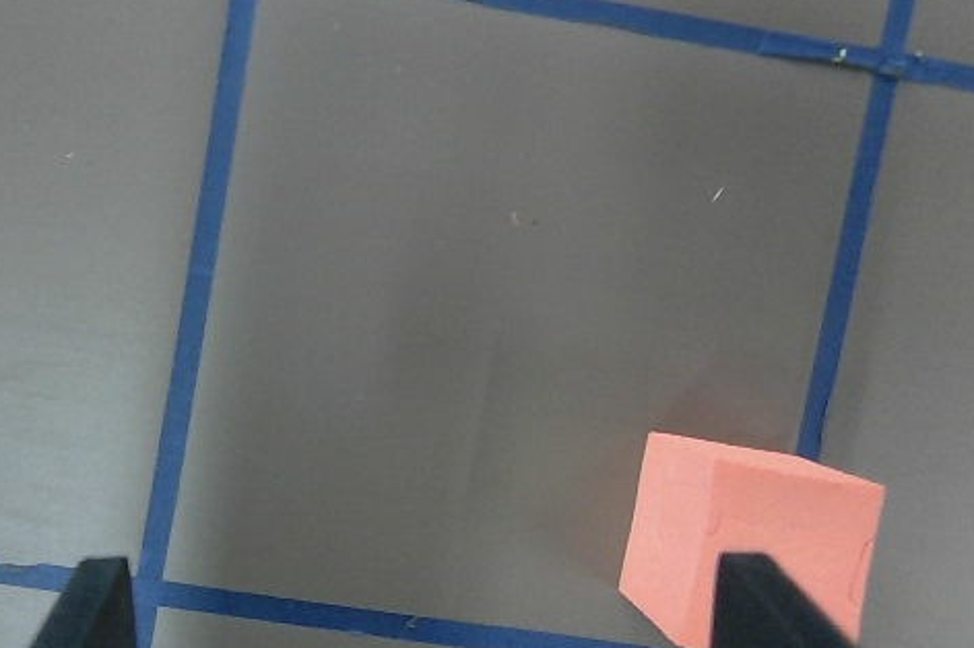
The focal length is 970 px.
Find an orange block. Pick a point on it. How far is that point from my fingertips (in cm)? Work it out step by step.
Where the fingertips would meet: pixel (420, 582), depth ≈ 15.9 cm
Orange block: pixel (712, 500), depth ≈ 30.8 cm
Forward = object depth − fingertip depth = 30.8 − 15.9 = 14.9 cm
Right of the fingertips ≈ 10.4 cm
Down from the fingertips ≈ 1.0 cm
Total distance = √(forward² + right² + down²) = √(14.9² + 10.4² + 1.0²) = 18.2 cm
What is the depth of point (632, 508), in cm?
37.1
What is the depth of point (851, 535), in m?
0.311
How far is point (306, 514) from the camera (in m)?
0.365
